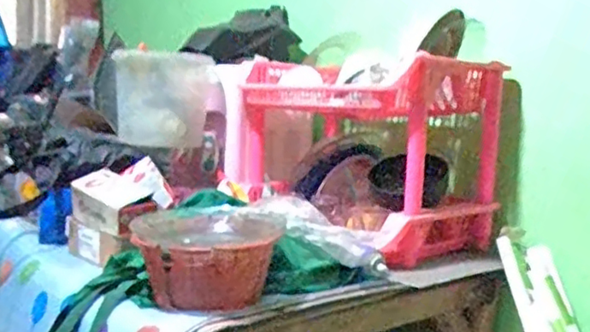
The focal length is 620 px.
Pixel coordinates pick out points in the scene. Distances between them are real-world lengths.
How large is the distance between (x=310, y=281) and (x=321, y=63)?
0.583 metres

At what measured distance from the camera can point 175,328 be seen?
0.764 m

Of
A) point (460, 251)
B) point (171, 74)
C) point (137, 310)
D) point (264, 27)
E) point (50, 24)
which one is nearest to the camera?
point (137, 310)

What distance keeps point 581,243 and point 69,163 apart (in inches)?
36.10

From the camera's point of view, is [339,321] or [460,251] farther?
[460,251]

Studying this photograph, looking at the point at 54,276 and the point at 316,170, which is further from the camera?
the point at 316,170

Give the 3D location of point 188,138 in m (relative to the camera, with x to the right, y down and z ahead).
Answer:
(-0.227, -0.059, 1.330)

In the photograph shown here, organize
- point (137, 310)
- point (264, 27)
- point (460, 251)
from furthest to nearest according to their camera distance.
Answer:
point (264, 27), point (460, 251), point (137, 310)

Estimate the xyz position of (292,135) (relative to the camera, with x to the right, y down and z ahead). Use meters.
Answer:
(-0.005, -0.066, 1.351)

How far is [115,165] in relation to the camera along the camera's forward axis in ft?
3.974

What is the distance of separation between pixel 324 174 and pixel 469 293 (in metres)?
0.353

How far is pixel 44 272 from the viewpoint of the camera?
3.490 feet

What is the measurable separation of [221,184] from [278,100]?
0.700 ft

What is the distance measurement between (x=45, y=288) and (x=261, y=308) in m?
0.446

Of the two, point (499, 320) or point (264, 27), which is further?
point (264, 27)

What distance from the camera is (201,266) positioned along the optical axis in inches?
30.93

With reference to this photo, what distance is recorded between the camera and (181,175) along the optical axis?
137.1 centimetres

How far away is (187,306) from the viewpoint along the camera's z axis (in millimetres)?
826

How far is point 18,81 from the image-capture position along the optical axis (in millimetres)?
2206

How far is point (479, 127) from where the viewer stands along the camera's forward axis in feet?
4.017

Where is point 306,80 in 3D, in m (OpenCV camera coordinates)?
(0.023, -0.172, 1.244)

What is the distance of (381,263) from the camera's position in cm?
97.8

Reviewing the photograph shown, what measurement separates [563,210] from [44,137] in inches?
37.15
